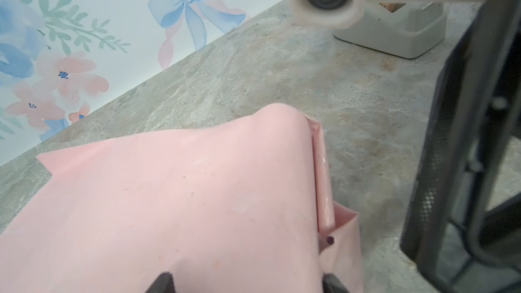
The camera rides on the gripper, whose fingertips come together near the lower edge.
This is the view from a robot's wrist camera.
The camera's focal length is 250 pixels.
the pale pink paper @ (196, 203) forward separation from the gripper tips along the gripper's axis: 4 cm
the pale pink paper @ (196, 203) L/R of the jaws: Left
